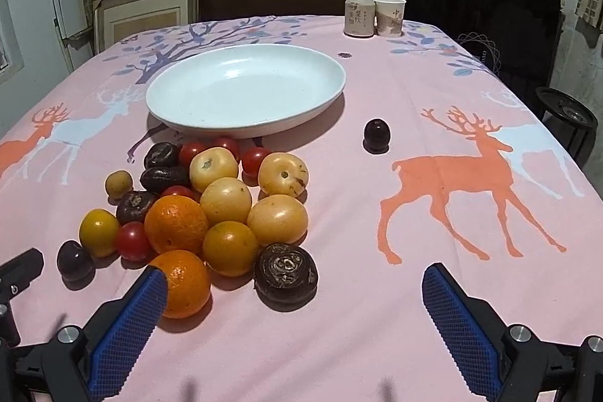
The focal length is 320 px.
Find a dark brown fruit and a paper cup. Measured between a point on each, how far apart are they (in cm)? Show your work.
Dark brown fruit: at (284, 269), depth ≈ 19.3 cm
Paper cup: at (387, 7), depth ≈ 57.8 cm
Offset in the image plane ≈ 46.1 cm
Depth offset = 57.8 − 19.3 = 38.5 cm
Straight-line distance = √(offset in the image plane² + depth offset²) = √(46.1² + 38.5²) = 60.1 cm
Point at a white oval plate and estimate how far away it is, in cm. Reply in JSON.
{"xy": [247, 91], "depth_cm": 41.3}
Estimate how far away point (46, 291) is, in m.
0.186
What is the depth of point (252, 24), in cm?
70.5
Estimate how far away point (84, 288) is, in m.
0.195
